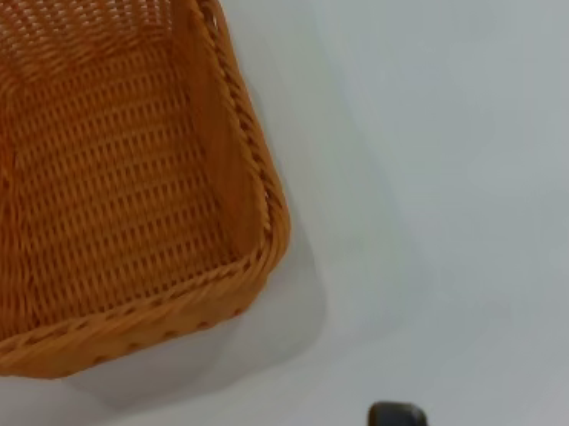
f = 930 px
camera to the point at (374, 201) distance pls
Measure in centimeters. 57.1 cm
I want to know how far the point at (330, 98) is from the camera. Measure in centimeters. 62.1 cm
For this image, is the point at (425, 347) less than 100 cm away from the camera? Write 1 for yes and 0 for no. 1
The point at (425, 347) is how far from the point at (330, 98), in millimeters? 190 mm
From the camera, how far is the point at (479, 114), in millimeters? 595 mm
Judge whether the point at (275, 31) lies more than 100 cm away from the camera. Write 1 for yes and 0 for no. 0
